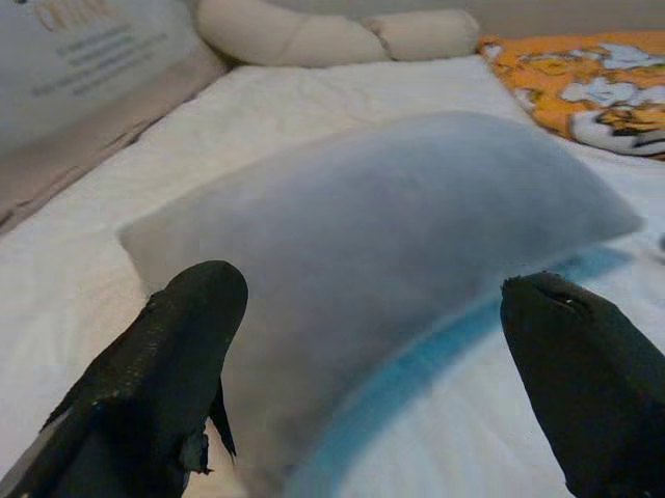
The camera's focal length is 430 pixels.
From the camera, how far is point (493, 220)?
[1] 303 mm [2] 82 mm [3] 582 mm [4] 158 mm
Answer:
[1] 303 mm
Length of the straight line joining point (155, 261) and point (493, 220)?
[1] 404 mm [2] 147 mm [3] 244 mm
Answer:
[3] 244 mm
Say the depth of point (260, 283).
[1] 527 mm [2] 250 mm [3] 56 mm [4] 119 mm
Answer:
[2] 250 mm
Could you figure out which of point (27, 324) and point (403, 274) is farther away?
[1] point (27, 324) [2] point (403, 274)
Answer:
[1] point (27, 324)
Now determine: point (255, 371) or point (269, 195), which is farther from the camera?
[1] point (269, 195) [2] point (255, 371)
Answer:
[1] point (269, 195)
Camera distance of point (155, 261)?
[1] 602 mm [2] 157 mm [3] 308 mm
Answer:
[3] 308 mm
